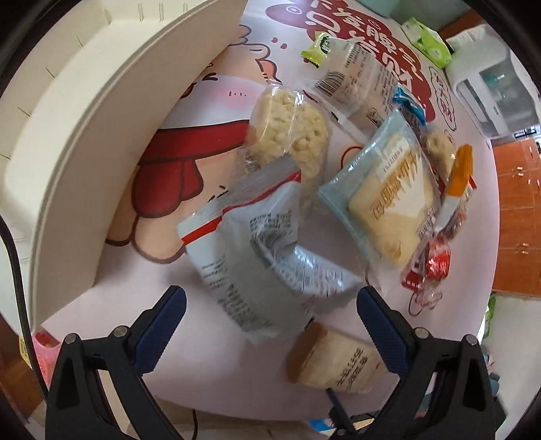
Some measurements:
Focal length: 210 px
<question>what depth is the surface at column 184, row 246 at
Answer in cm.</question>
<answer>It's roughly 14.2 centimetres from the lens.</answer>
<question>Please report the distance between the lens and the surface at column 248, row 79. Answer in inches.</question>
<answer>It's about 6.2 inches away.</answer>
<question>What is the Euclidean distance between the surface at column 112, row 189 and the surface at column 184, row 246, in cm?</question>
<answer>Roughly 6.7 centimetres in a straight line.</answer>
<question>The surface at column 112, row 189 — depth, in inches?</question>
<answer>4.2 inches or so.</answer>
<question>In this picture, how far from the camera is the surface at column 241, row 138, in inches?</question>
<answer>The camera is 6.1 inches from the surface at column 241, row 138.</answer>
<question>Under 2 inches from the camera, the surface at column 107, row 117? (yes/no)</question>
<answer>no</answer>
